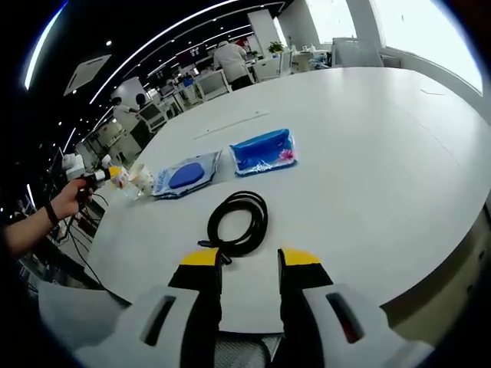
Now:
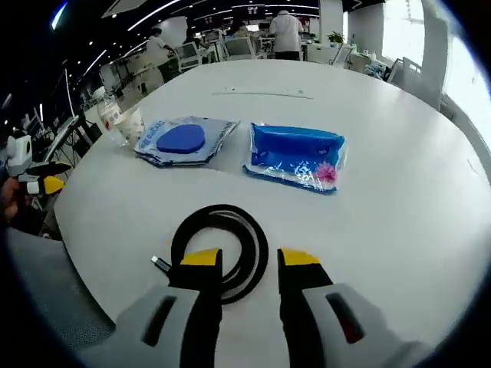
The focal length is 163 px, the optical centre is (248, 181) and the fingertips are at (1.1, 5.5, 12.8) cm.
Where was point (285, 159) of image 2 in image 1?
[258, 158]
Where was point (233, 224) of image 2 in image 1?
[243, 203]
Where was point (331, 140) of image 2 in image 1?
[281, 134]
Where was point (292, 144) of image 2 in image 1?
[260, 147]
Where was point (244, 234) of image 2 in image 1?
[252, 207]
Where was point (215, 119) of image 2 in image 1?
[205, 154]
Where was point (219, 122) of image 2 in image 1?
[209, 155]
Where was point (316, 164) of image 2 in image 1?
[279, 153]
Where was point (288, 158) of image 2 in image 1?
[260, 157]
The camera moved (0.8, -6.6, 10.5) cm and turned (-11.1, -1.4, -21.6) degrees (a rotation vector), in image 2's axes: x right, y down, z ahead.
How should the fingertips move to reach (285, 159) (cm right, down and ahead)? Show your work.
Same point in image 1: (258, 158)
Lens distortion: small
Without the rotation = (258, 158) rotated by (11.1, 1.4, 21.6) degrees = (277, 132)
Parallax in y = 132 - 159 = -27 px
Pixels from centre = 132 - 181 = -49 px
Depth = (focal length * move down - pixels from centre * move ahead) / parallax = (163 * (-6.6) - (-49) * 10.5) / (-27) = (-1075.8 - (-514.5)) / (-27) = -561.3 / (-27) = 20.8 cm
Right of the camera = (x - centre x) * depth / focal length = (285 - 248) * 20.8 / 163 = 4.7 cm
Down from the camera = (y - centre y) * depth / focal length = (159 - 181) * 20.8 / 163 = -2.8 cm
From the fingertips = (right, down, depth) - fingertips = (4.7, -2.8, 20.8) - (1.1, 5.5, 12.8) = (3.6, -8.3, 8.0) cm
Would closing now pinch that exact spot? no
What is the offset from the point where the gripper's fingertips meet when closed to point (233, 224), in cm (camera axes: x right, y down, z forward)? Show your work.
Same point in image 1: (243, 203)
Lens distortion: small
Without the rotation = (243, 203) rotated by (11.1, 1.4, 21.6) degrees = (245, 169)
Parallax in y = 169 - 224 = -55 px
Pixels from centre = 169 - 181 = -12 px
Depth = (focal length * move down - pixels from centre * move ahead) / parallax = (163 * (-6.6) - (-12) * 10.5) / (-55) = (-1075.8 - (-126)) / (-55) = -949.8 / (-55) = 17.3 cm
Right of the camera = (x - centre x) * depth / focal length = (233 - 248) * 17.3 / 163 = -1.6 cm
Down from the camera = (y - centre y) * depth / focal length = (224 - 181) * 17.3 / 163 = 4.6 cm
From the fingertips = (right, down, depth) - fingertips = (-1.6, 4.6, 17.3) - (1.1, 5.5, 12.8) = (-2.7, -0.9, 4.5) cm
Would closing now pinch that exact spot? no
